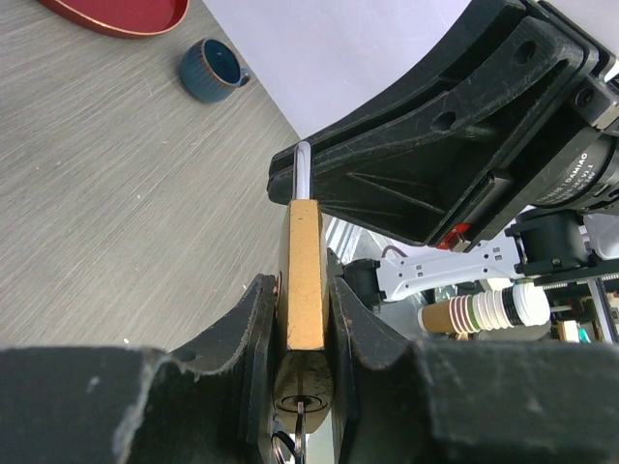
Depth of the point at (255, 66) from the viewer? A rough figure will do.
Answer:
75 cm
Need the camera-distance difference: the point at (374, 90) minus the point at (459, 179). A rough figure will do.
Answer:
56 cm
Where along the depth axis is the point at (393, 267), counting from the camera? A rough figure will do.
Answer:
61 cm
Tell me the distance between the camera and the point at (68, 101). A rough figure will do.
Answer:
43 cm
